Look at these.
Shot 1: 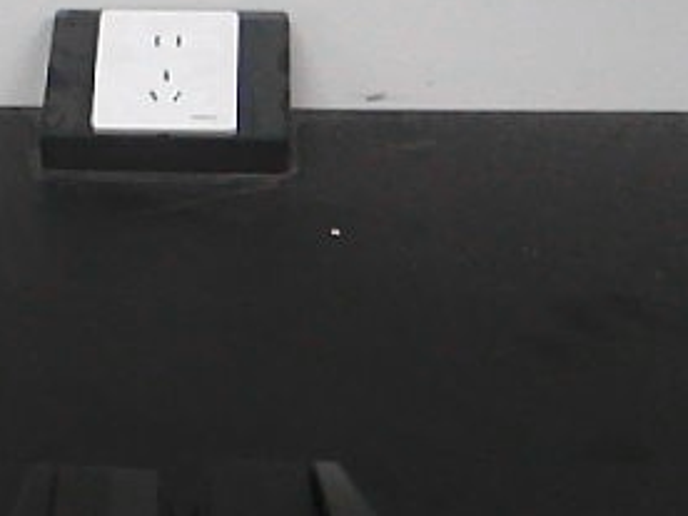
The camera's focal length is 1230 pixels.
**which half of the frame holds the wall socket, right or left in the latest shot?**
left

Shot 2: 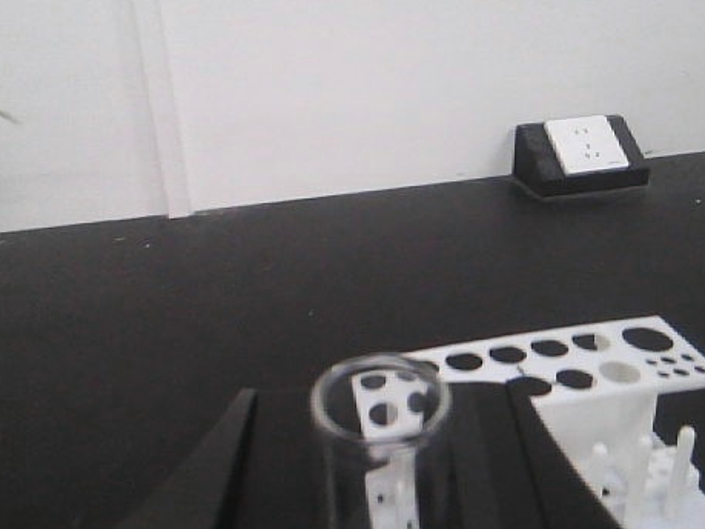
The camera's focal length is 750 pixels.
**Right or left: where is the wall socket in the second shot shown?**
right

